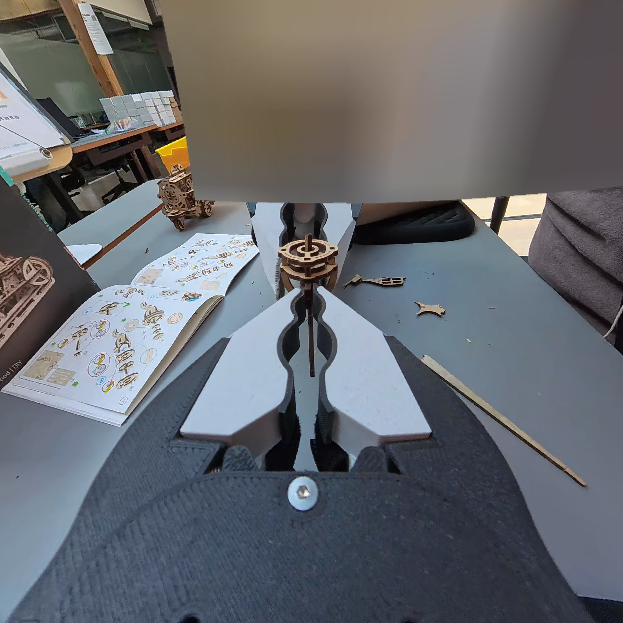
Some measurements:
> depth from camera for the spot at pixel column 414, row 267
Roughly 30.5 cm.
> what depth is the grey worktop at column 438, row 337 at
Roughly 22.4 cm.
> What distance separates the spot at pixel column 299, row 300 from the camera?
Roughly 12.0 cm.
